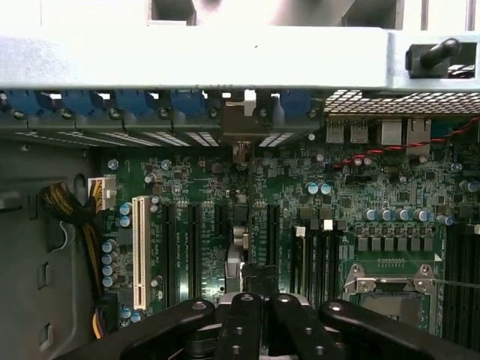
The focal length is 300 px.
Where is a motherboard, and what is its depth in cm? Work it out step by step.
Location: (347, 224)
Edge pixels: (103, 226), (448, 236)
Size in the image = sqrt((448 - 103)**2 + (236 - 226)**2) = 345 px
Actual size ~ 27.5 cm
Distance = focal length * actual size / size in the image = 300 * 27.5 / 345 = 23.9 cm
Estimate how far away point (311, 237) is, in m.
0.228
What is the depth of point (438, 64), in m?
0.079
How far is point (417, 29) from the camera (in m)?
0.248
